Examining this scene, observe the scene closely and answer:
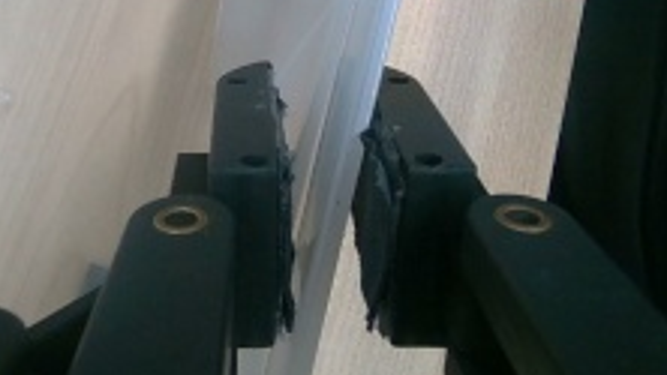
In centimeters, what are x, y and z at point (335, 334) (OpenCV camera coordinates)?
(0.0, 4.0, 18.5)

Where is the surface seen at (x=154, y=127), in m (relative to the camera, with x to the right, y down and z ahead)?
(-0.050, -0.017, 0.176)

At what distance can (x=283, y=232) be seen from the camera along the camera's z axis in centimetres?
8.6

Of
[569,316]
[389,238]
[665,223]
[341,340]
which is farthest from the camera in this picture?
[665,223]

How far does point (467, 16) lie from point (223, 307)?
0.516 feet

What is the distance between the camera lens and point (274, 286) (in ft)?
0.280

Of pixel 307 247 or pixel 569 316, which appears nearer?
pixel 569 316

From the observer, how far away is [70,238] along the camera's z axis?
6.68 inches

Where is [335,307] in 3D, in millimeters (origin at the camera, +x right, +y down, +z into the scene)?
(0, 33, 185)

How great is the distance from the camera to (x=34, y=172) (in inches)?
6.62

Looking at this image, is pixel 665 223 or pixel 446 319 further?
pixel 665 223

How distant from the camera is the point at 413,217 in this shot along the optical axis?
84 mm

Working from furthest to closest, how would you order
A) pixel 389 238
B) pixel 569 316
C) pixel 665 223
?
pixel 665 223, pixel 389 238, pixel 569 316

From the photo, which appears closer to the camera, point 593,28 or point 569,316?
point 569,316

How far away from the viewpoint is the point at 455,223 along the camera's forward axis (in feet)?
0.280

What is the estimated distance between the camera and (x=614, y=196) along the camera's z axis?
0.752 ft

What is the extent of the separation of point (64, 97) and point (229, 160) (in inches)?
4.27

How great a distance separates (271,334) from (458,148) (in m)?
0.035

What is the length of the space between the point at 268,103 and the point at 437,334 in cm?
4.0

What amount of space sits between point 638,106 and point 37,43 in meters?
0.189

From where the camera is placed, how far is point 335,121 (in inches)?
3.68

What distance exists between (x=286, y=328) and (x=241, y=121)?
0.029 meters

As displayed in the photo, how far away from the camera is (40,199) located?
0.168 meters
